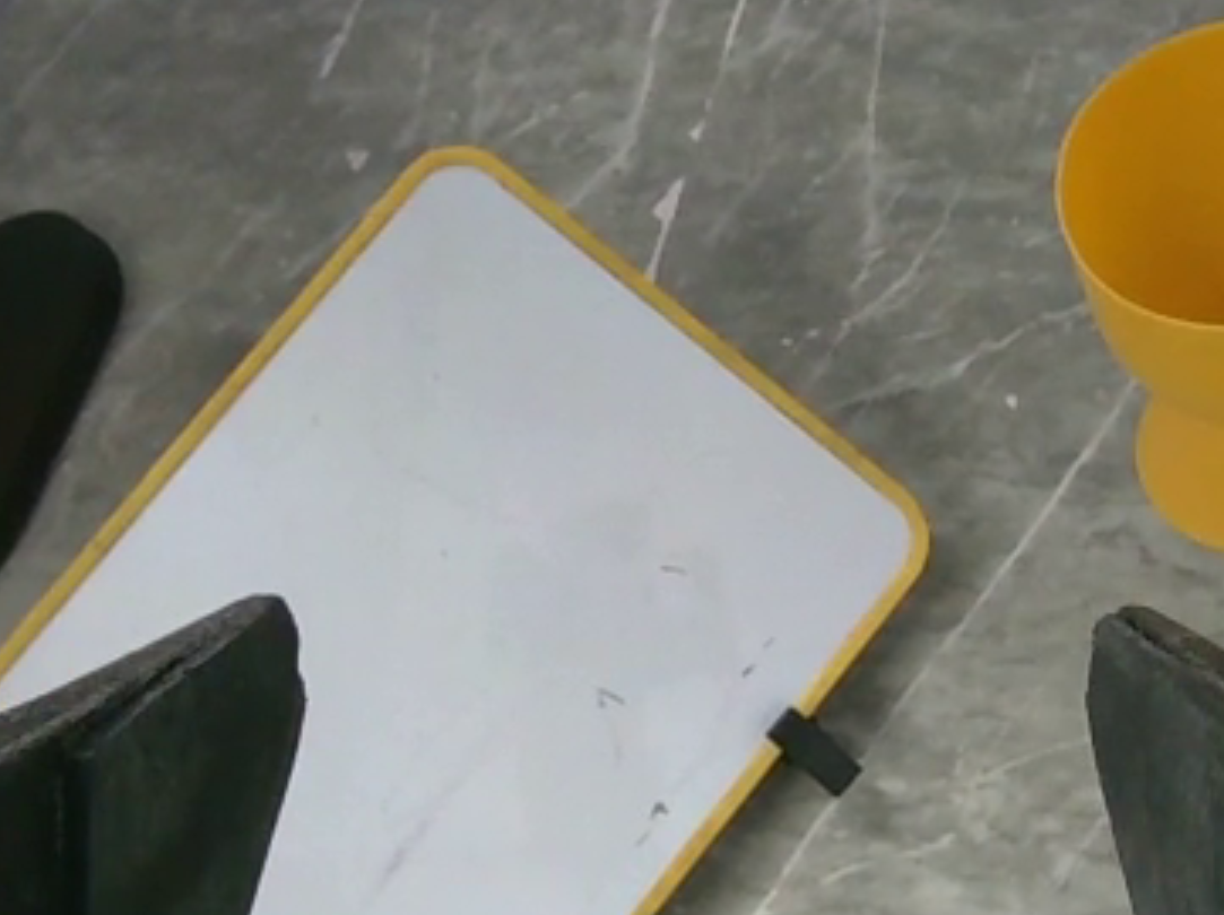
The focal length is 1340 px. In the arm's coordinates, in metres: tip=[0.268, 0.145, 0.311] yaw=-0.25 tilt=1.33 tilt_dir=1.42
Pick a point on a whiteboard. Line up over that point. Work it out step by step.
Whiteboard: at (564, 547)
Going straight down, the gripper lands at: (1087, 908)
Error right in the image ≈ -0.143 m
Error up in the image ≈ 0.108 m
Image right, in the arm's axes = (cos(yaw), sin(yaw)) = (cos(-0.25), sin(-0.25)) = (0.969, -0.247)
Image up, in the arm's axes = (-sin(yaw), cos(yaw)) = (0.247, 0.969)
Move = error right × image right + error up × image up = -0.143 × (0.969, -0.247) + 0.108 × (0.247, 0.969) = (-0.112, 0.140) m
Goal = tip + move = (0.268, 0.145) + (-0.112, 0.140) = (0.156, 0.285) m
Length of the move = √((-0.112)² + 0.140²) = 0.179 m
Lined up already (within 0.02 m)? 0.179 ≥ 0.02, so no
